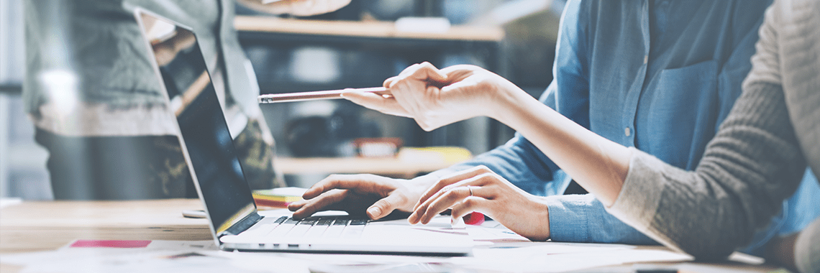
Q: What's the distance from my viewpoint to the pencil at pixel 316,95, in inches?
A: 21.3 in
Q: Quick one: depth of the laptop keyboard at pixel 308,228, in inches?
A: 21.3 in
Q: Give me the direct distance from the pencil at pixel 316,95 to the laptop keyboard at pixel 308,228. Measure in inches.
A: 5.2 in
